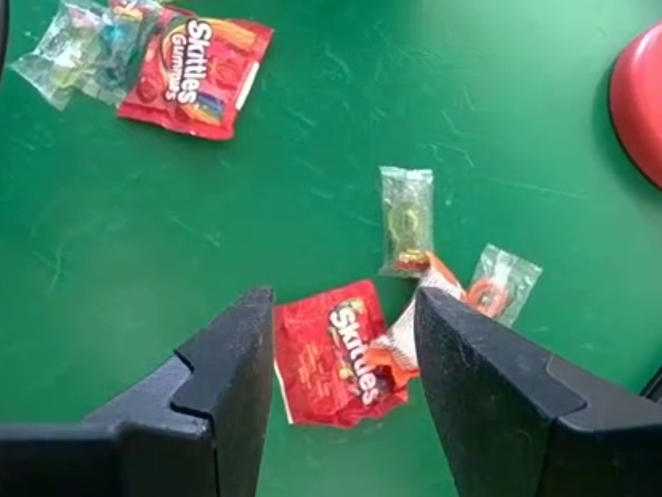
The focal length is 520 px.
whats the distance gripper tips -> the red pack @ [337, 390]
(A) 214 millimeters (B) 345 millimeters
(A) 214 millimeters
